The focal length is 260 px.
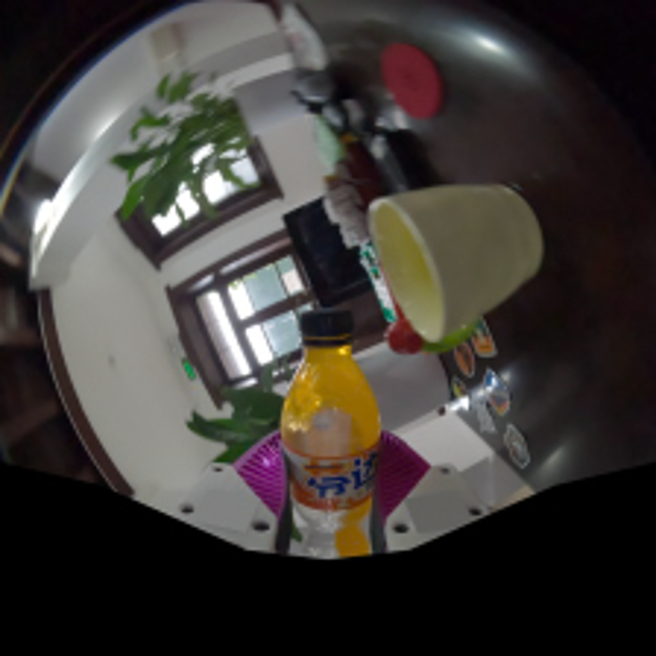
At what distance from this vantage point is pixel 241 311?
3.669m

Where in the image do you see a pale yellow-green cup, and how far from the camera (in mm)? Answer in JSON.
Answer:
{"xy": [455, 253], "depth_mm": 110}

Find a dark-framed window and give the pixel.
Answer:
(250, 303)

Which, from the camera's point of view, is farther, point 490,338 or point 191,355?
point 191,355

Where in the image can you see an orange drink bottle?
(332, 434)

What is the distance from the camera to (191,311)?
3.557 meters

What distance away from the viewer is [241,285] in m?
3.621

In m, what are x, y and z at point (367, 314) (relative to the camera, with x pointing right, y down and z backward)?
(0.565, -0.176, -3.794)

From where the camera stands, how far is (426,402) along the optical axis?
1.434 ft

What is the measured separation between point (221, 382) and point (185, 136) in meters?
3.743

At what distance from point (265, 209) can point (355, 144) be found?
3.214 meters

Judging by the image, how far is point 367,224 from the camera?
399 mm

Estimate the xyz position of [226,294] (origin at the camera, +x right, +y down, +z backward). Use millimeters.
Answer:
(-1542, -485, -3615)

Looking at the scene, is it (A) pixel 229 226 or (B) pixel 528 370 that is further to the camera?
(A) pixel 229 226

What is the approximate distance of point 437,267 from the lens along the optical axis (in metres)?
0.109

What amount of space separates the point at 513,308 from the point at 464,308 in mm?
104

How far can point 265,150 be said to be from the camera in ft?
8.471

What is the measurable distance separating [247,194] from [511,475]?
3.946m

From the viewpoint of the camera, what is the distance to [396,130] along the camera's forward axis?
0.215 metres
